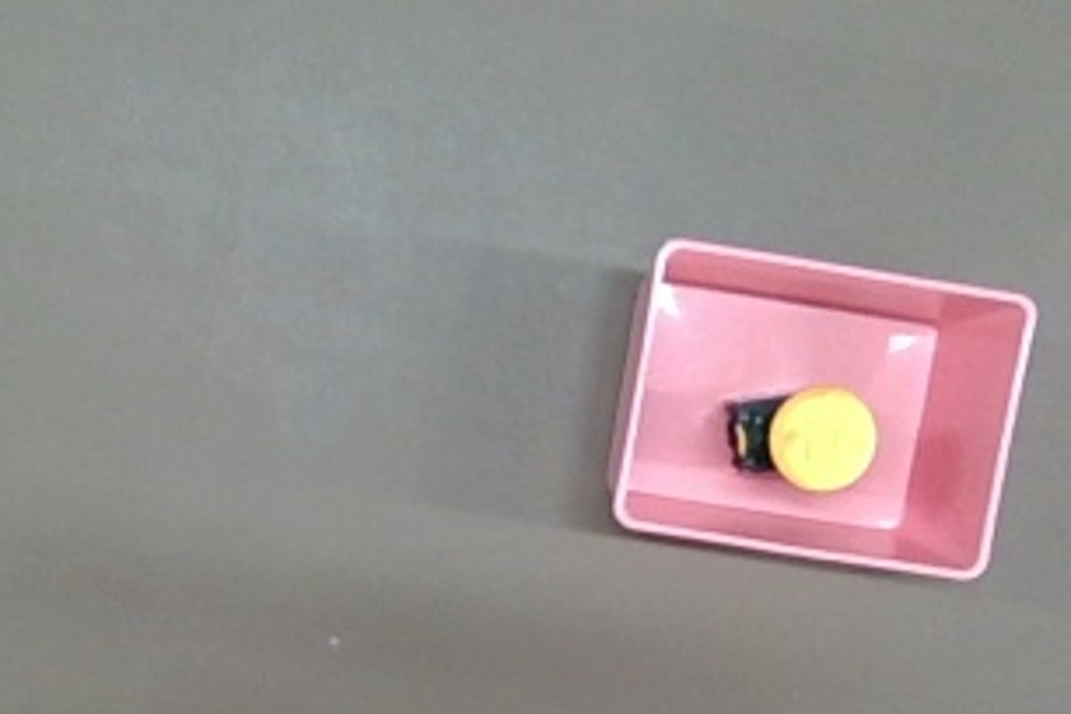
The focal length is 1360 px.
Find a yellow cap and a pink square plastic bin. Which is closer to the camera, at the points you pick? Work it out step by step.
Yellow cap: pixel (824, 425), depth ≈ 49.6 cm
Pink square plastic bin: pixel (733, 327), depth ≈ 57.2 cm
Comparison: 49.6 < 57.2
Closer to the camera: yellow cap
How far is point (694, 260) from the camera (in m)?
0.522
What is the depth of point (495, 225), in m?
0.568
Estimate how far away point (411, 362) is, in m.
0.574
